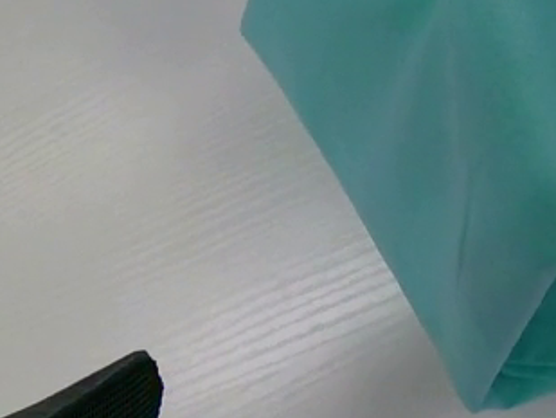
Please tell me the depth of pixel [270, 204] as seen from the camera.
approximately 327mm
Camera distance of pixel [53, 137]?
approximately 354mm
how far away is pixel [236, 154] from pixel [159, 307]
approximately 79mm
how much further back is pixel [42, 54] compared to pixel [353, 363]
approximately 50mm
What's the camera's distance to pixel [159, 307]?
approximately 332mm
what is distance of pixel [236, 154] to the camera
approximately 334mm
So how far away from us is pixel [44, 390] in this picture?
approximately 339mm
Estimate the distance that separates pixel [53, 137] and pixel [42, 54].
approximately 40mm
